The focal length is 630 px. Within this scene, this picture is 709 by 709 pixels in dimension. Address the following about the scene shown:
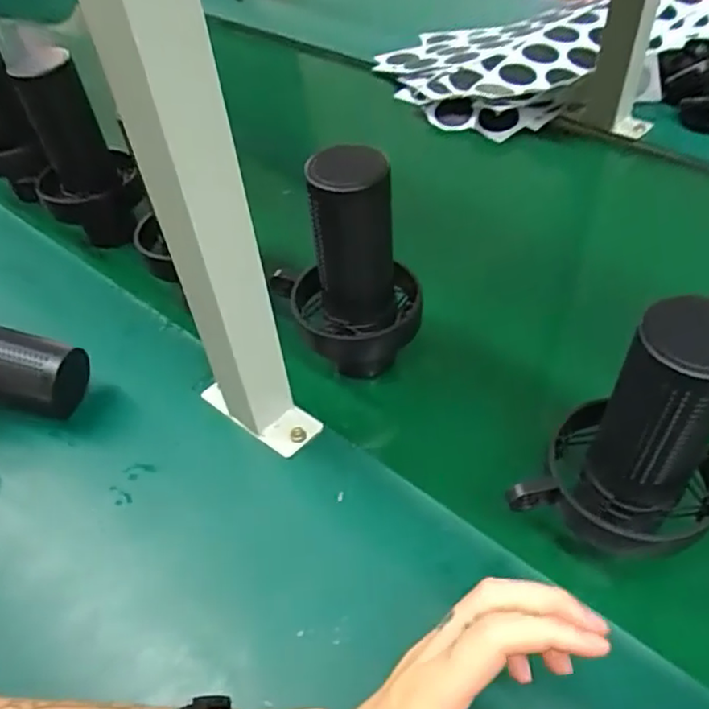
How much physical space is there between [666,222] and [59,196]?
2.222ft

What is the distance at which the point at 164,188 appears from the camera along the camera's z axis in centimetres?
33.2

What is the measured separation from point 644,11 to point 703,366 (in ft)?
1.749

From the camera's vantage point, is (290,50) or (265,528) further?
(290,50)

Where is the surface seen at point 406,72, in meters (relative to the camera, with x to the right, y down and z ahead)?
(0.069, -0.372, 0.881)

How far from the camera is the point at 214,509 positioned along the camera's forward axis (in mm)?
439

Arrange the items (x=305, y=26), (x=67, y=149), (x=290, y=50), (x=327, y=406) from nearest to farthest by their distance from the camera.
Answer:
(x=327, y=406) < (x=67, y=149) < (x=290, y=50) < (x=305, y=26)

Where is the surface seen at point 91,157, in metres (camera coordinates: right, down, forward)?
(-0.245, -0.180, 0.605)

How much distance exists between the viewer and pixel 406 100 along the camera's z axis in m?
0.831

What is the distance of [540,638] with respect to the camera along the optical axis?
24.0 cm

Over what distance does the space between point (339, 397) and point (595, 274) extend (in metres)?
0.529

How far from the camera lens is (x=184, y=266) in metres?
0.378

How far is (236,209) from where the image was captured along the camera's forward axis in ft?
1.299

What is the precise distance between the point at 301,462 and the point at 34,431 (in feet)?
0.709

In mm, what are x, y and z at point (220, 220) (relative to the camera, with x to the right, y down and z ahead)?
(-87, -84, 416)

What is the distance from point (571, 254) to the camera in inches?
35.43

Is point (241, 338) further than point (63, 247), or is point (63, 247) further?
point (63, 247)

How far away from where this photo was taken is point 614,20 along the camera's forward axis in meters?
0.666

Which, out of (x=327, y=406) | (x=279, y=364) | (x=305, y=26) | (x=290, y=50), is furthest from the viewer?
(x=305, y=26)

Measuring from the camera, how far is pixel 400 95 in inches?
33.00

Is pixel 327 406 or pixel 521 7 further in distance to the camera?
pixel 521 7

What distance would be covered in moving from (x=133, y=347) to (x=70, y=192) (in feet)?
0.608

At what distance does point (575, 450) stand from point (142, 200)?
1.520 feet
